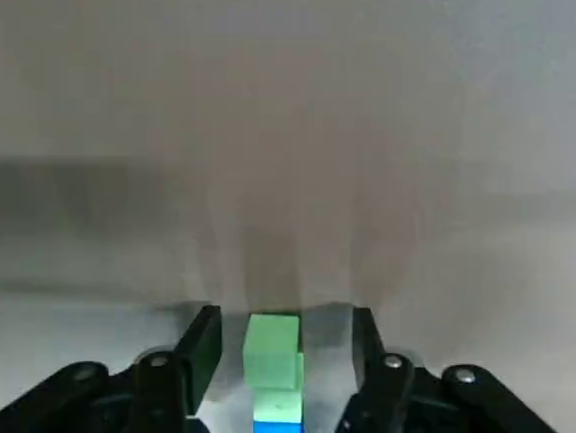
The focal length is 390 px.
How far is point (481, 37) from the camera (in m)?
0.116
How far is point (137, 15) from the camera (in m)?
0.115
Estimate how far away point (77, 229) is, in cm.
14.3
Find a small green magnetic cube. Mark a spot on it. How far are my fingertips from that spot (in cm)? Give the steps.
Where the fingertips would meet: at (288, 324), depth: about 15.6 cm
Small green magnetic cube: at (270, 350), depth: about 13.9 cm
Ahead = object depth - fingertip depth = 13.9 - 15.6 = -1.7 cm
Right of the fingertips: about -0.5 cm
Down from the fingertips: about 0.4 cm
Total distance = sqrt(ahead^2 + right^2 + down^2) = sqrt((-1.7)^2 + (-0.5)^2 + 0.4^2) = 1.8 cm
